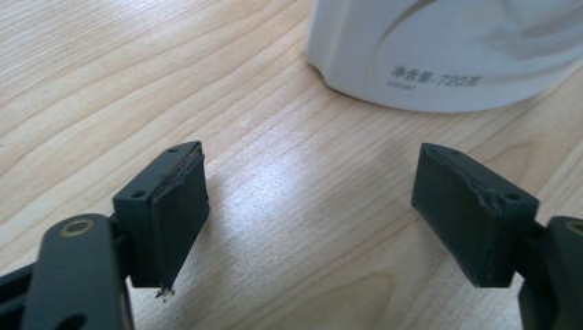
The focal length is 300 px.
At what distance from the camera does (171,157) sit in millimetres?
83

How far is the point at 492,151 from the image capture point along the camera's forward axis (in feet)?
0.385

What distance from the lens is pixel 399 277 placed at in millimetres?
100

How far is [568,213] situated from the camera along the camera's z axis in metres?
0.108

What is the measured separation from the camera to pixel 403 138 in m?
0.119

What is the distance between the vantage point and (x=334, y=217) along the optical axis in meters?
0.107

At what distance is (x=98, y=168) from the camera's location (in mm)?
111

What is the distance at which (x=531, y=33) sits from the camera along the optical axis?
0.083m

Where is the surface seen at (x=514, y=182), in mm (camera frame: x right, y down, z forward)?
(86, 7, 113)

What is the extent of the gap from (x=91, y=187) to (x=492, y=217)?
12.5cm

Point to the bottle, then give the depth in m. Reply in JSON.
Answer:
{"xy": [440, 47], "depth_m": 0.089}

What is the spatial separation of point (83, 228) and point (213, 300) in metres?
0.047

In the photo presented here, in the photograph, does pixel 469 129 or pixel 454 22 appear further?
pixel 469 129

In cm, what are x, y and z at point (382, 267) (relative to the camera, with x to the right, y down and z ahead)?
(3.1, 3.5, 10.1)

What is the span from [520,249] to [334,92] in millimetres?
85

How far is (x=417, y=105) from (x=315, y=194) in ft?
0.174

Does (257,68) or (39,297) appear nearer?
(39,297)
